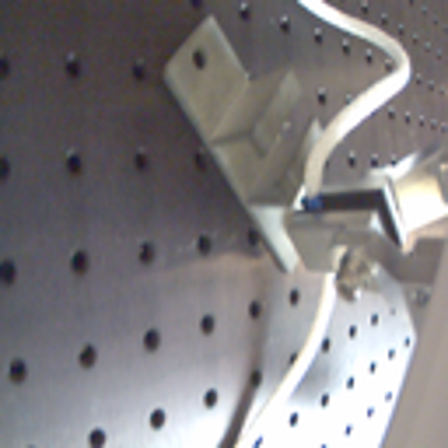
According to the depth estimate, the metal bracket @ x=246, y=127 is 12 centimeters from the camera.
